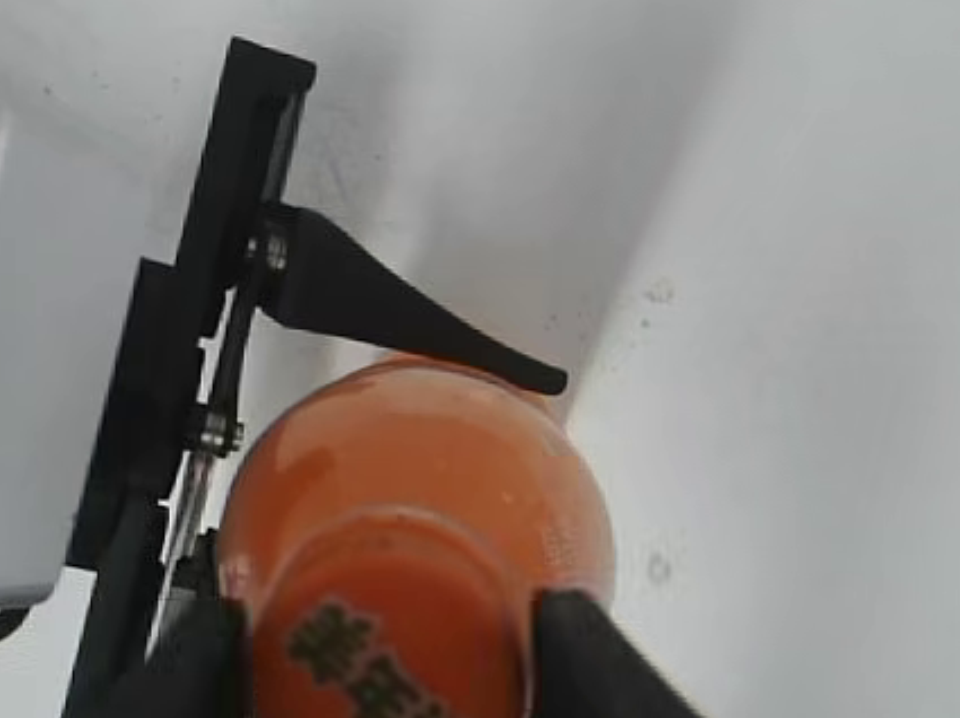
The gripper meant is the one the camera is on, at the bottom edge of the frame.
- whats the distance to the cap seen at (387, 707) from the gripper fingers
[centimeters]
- 0.9 centimeters.
